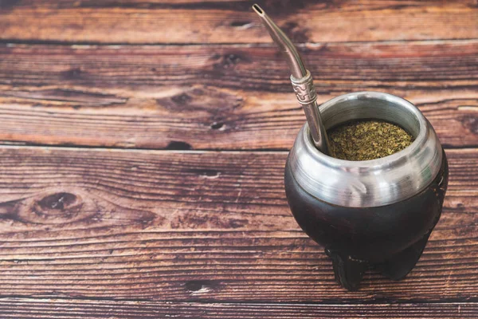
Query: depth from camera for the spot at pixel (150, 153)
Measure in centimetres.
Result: 65 centimetres
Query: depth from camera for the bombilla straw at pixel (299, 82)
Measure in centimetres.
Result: 46 centimetres
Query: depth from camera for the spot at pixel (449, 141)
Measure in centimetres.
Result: 63 centimetres
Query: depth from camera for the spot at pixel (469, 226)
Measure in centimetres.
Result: 56 centimetres
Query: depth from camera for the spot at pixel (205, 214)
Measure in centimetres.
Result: 60 centimetres
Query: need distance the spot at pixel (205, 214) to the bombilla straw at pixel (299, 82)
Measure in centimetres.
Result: 17 centimetres
